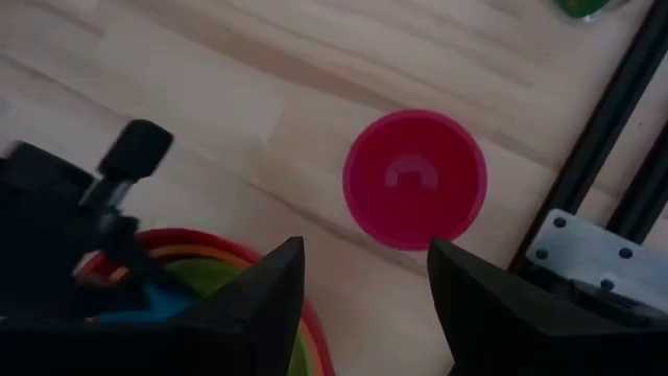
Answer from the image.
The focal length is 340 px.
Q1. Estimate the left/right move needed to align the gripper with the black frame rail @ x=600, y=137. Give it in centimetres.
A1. right by 21.1 cm

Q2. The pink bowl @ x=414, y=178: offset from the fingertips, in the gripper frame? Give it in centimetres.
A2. right by 6.2 cm, down by 4.3 cm and forward by 19.8 cm

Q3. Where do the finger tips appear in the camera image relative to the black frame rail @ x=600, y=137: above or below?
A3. below

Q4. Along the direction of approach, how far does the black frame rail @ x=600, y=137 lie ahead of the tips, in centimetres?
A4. 18.2 cm

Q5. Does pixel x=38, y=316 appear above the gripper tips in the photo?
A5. no

